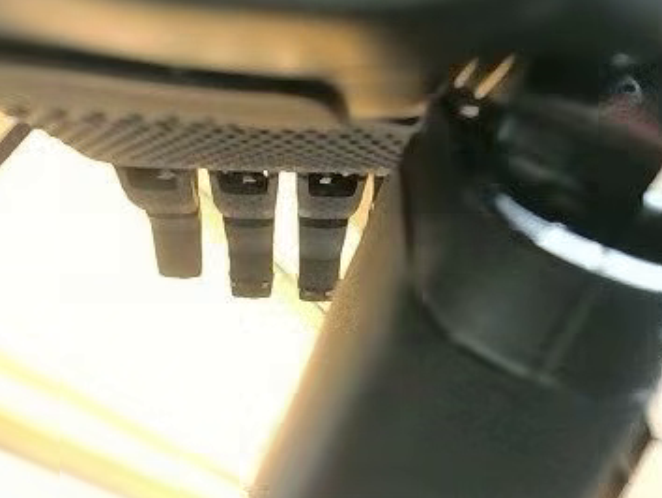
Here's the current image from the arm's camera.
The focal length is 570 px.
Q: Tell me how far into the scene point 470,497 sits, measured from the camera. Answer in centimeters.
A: The depth is 6 centimeters.
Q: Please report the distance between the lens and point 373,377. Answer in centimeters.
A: Roughly 6 centimeters from the viewpoint.
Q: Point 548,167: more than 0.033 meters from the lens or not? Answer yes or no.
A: yes
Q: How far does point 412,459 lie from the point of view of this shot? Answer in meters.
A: Roughly 0.06 meters.
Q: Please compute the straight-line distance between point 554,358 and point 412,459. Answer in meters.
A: roughly 0.02 meters
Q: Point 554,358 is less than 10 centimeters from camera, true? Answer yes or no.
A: yes
